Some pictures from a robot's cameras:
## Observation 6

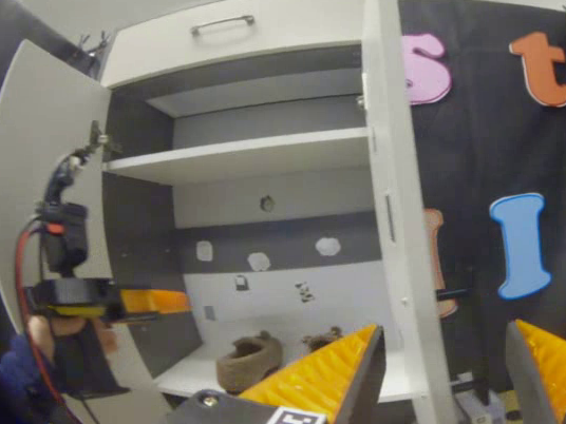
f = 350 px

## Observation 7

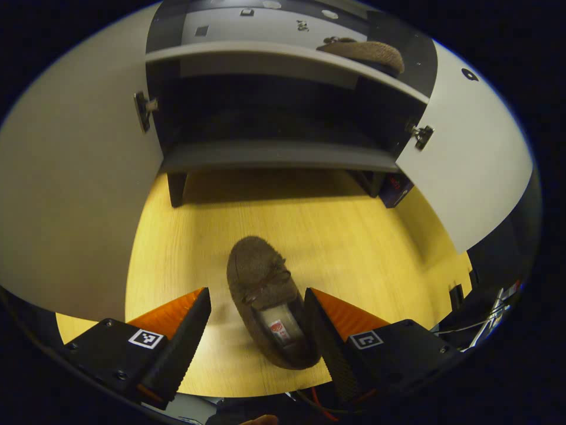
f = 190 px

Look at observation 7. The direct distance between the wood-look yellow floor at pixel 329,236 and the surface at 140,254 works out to 35 centimetres.
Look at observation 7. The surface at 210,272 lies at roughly 26 centimetres from the camera.
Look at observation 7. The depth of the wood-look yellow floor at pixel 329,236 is 36 centimetres.
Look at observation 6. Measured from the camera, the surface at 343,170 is 71 centimetres away.
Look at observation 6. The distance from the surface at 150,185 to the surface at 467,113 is 76 centimetres.
